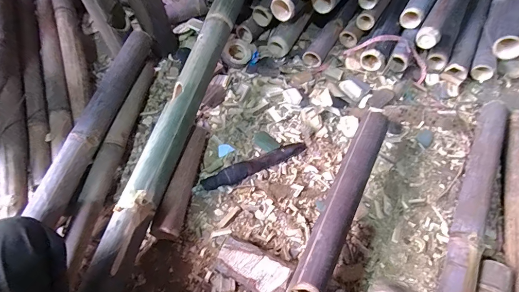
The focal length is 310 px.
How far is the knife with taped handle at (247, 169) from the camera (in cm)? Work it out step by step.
Opposite edges: (202, 188), (305, 144)
Real size ~ 25.3 cm
Apparent size = sqrt((305 - 202)**2 + (188 - 144)**2) = 112 px
Distance = focal length * real size / apparent size = 310 * 25.3 / 112 = 70.0 cm
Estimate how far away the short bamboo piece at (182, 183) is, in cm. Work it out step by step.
Opposite edges: (199, 127), (162, 239)
Real size ~ 25.0 cm
Apparent size = sqrt((199 - 162)**2 + (239 - 127)**2) = 118 px
Distance = focal length * real size / apparent size = 310 * 25.0 / 118 = 65.7 cm
